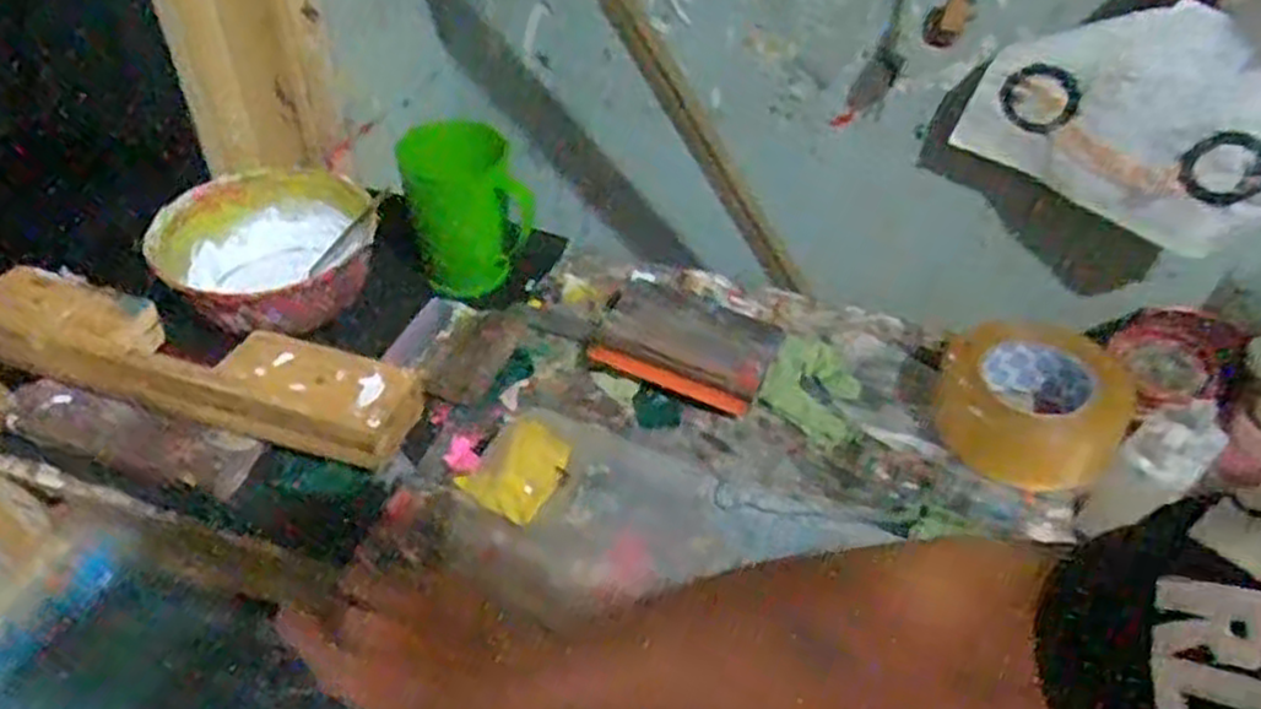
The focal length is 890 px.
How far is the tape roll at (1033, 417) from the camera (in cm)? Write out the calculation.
Edges: (932, 407), (1136, 407)
True size ~ 15.0 cm
Apparent size = 1136 - 932 = 204 px
Depth = focal length * true size / apparent size = 890 * 15.0 / 204 = 65.4 cm
